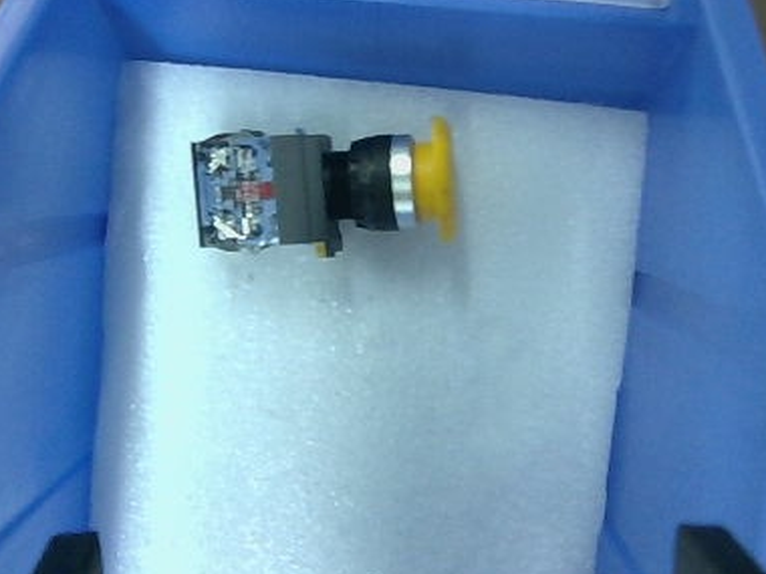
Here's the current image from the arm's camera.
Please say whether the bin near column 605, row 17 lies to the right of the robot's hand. Yes
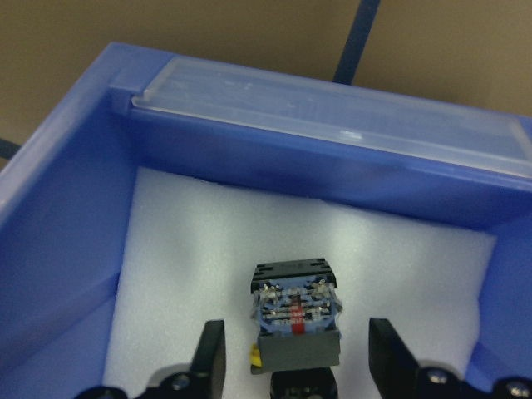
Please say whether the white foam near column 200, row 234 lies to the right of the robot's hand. No
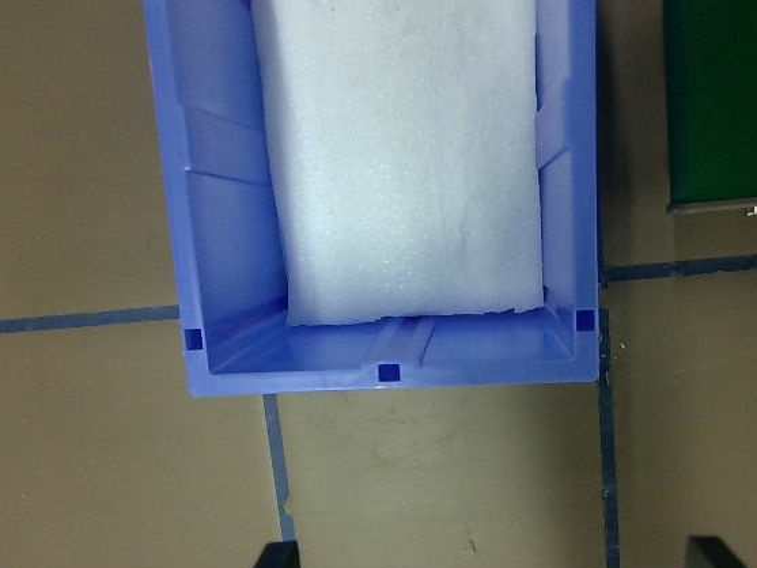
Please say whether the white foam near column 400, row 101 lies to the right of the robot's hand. No
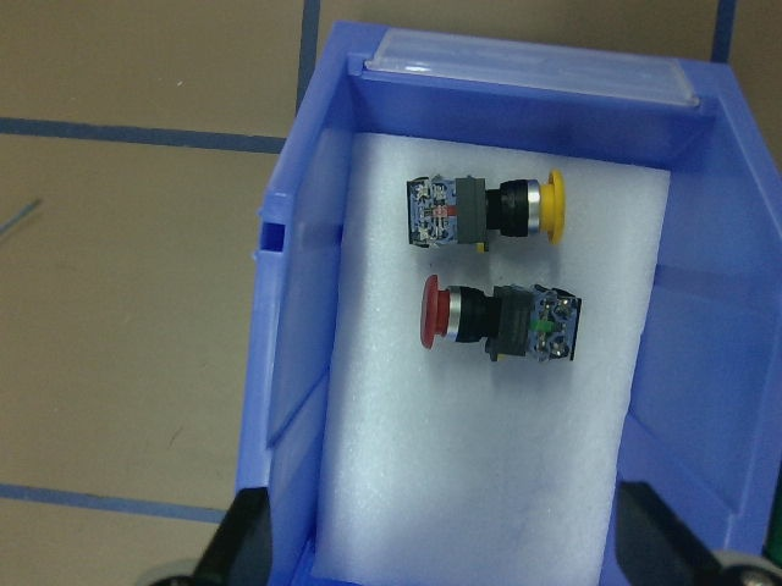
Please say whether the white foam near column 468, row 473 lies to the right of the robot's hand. Yes
